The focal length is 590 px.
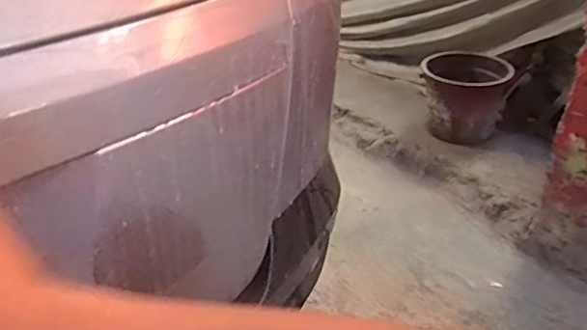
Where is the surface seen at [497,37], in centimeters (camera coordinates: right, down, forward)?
(65.3, -40.9, 189.9)

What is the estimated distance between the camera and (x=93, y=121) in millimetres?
381

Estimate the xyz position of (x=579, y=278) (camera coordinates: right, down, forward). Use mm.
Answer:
(635, 252, 1317)

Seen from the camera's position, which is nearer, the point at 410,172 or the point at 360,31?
the point at 410,172

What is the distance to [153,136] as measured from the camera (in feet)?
1.370

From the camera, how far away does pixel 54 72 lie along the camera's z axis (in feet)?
1.173

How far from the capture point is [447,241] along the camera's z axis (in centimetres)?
145.2

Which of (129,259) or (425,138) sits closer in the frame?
(129,259)

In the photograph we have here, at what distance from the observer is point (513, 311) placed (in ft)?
4.191

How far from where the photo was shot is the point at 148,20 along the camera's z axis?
1.303 feet

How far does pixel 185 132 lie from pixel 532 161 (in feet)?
4.673

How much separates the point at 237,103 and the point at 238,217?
4.41 inches

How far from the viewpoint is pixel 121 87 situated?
387 millimetres

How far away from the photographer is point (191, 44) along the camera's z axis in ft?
1.395

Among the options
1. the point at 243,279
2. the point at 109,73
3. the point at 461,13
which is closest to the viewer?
the point at 109,73

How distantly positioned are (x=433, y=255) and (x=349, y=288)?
0.735ft

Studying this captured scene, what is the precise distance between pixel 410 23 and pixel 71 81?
1887 mm

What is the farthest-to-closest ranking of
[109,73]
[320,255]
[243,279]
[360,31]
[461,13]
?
[360,31] > [461,13] > [320,255] > [243,279] > [109,73]

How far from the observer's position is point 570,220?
4.250 feet

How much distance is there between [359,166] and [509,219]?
498 millimetres

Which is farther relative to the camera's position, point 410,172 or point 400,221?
point 410,172

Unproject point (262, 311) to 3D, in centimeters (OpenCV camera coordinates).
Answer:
(-1.8, 8.3, 33.8)

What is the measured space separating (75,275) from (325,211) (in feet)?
1.159
